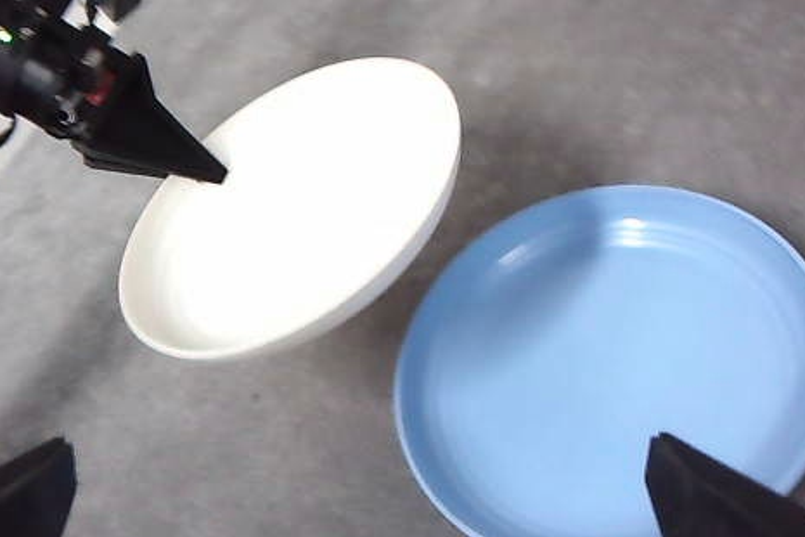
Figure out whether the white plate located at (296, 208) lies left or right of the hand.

left

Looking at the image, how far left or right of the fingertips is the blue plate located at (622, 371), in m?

0.125 metres right

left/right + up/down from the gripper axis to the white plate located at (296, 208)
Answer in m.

0.035 metres left / 0.051 metres down

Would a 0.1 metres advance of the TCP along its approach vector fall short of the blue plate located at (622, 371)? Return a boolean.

true

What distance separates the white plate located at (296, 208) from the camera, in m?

0.432 metres

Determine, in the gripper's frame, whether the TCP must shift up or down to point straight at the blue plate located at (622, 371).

down

